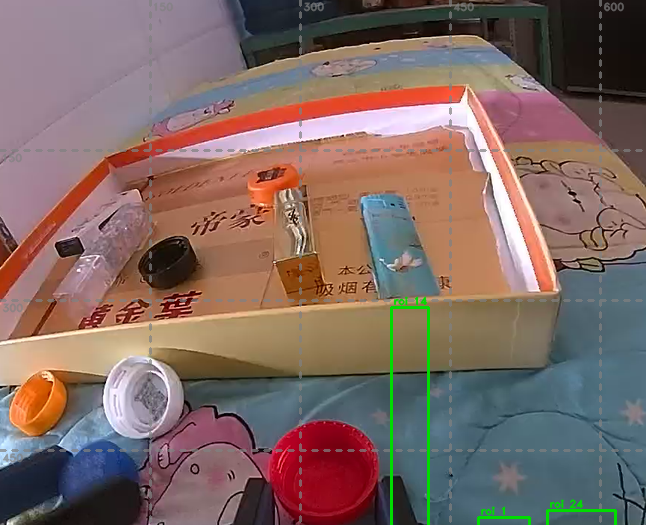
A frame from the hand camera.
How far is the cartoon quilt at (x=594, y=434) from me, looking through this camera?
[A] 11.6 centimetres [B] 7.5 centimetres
A
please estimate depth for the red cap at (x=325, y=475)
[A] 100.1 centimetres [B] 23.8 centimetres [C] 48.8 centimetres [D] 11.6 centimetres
D
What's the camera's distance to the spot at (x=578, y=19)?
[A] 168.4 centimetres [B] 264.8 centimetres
A
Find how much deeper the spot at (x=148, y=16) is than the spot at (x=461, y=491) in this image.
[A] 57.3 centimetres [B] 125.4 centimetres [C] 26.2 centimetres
A
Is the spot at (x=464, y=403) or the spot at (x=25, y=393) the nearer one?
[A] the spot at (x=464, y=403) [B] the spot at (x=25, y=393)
A
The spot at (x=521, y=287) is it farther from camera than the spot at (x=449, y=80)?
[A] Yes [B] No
B
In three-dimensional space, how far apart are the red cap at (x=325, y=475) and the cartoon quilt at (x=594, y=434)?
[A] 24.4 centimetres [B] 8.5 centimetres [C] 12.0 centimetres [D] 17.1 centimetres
B
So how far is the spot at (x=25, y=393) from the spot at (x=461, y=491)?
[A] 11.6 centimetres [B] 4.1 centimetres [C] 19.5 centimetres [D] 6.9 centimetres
C
